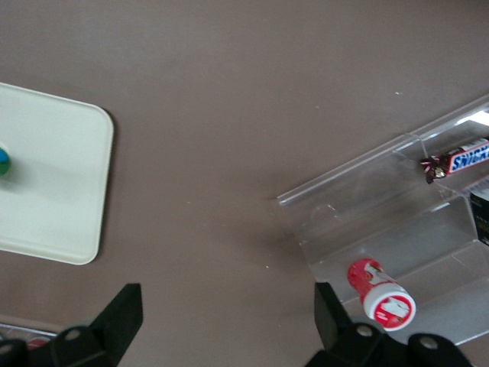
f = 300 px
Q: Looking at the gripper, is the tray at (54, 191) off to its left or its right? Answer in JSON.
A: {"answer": "left"}
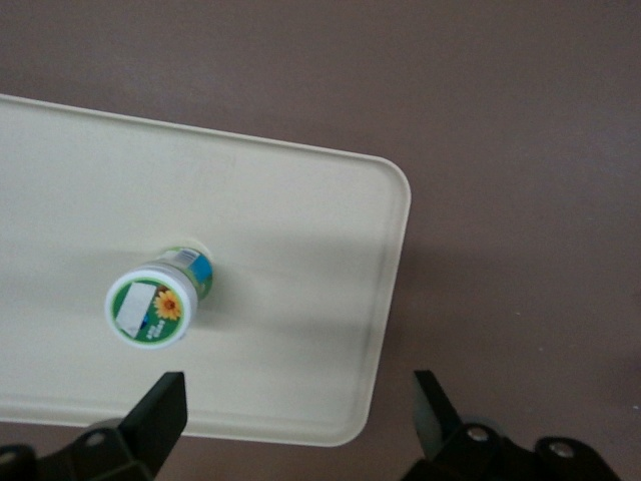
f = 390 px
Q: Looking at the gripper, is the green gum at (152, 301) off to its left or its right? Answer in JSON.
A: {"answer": "left"}
